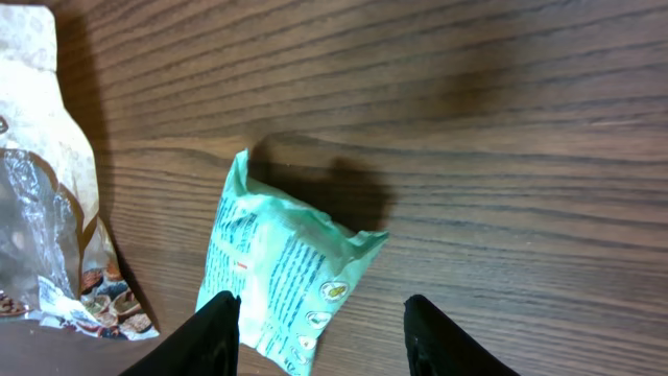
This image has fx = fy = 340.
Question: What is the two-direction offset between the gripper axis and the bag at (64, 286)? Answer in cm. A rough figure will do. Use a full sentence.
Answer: To line the gripper up with the bag at (64, 286) in its own frame, it should move 17 cm left and 7 cm down.

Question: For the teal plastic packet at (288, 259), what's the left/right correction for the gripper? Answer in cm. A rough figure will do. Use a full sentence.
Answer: Seen from the wrist camera, the teal plastic packet at (288, 259) is offset from the fingertips by 2 cm left.

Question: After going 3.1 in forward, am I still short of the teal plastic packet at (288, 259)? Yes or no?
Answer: No

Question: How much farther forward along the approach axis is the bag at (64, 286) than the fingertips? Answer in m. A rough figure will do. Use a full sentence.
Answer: Along the gripper's pointing direction, the bag at (64, 286) lies ahead of the fingertips by 0.09 m.

